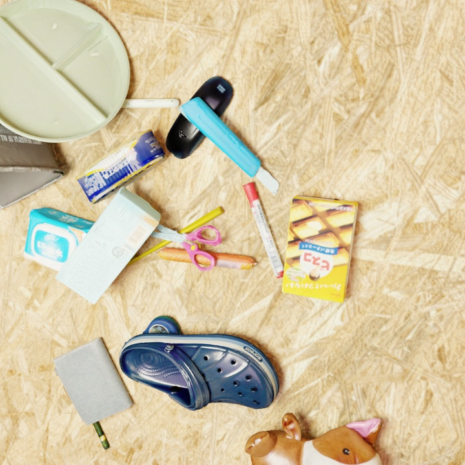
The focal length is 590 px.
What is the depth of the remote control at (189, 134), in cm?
86.6
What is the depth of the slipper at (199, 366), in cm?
89.5
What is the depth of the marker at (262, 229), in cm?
86.1
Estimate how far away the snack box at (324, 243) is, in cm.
82.6
